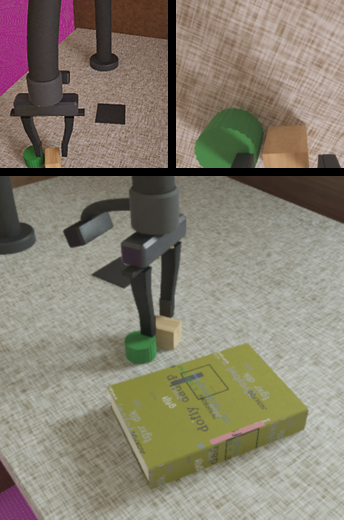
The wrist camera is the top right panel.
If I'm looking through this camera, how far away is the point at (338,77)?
Estimated at 0.123 m.
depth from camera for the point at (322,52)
It's about 0.120 m away.
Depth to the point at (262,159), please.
The depth is 0.156 m.
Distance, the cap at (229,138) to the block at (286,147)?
Around 0.034 m, point to point.
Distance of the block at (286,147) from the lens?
Its depth is about 0.120 m.
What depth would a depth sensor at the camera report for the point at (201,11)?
About 0.123 m from the camera.
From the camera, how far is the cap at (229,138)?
The cap at (229,138) sits about 0.124 m away.
